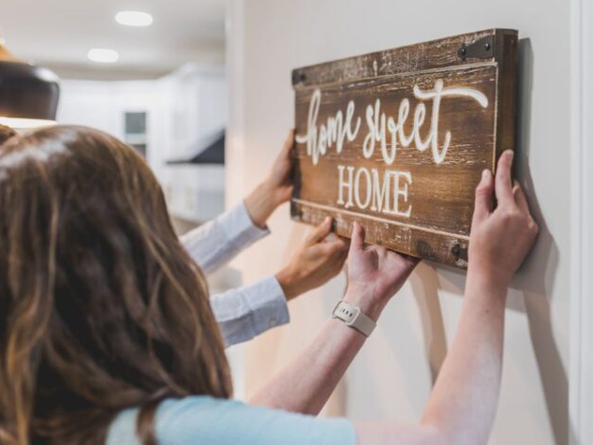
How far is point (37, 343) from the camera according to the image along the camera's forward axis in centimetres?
60

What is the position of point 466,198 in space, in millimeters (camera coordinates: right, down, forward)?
(198, -28, 785)

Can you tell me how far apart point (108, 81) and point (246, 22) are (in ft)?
12.1

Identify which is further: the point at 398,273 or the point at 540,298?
the point at 398,273

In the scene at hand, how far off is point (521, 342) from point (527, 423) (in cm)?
10

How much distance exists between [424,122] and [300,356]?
1.14 feet

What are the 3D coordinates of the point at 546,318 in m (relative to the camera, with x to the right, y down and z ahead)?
(0.28, 0.11, 0.75)

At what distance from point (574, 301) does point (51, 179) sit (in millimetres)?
524

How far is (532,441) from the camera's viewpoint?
783 mm

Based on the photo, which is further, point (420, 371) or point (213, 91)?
point (213, 91)

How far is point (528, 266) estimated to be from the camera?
2.51 ft

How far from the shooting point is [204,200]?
13.6 ft

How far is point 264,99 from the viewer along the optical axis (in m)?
1.53

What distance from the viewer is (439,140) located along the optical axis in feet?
2.72

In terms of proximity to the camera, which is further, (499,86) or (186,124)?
(186,124)

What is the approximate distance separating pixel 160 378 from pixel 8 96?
945 mm

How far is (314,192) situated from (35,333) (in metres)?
0.67

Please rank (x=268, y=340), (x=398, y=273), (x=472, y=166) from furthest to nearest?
(x=268, y=340) > (x=398, y=273) > (x=472, y=166)

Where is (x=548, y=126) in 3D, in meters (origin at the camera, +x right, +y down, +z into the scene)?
(0.27, -0.10, 0.73)

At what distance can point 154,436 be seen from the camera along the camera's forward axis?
59 centimetres

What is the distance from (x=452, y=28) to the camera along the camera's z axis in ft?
2.88

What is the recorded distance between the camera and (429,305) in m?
0.97

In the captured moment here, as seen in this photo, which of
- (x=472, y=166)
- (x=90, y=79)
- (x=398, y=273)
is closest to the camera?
(x=472, y=166)
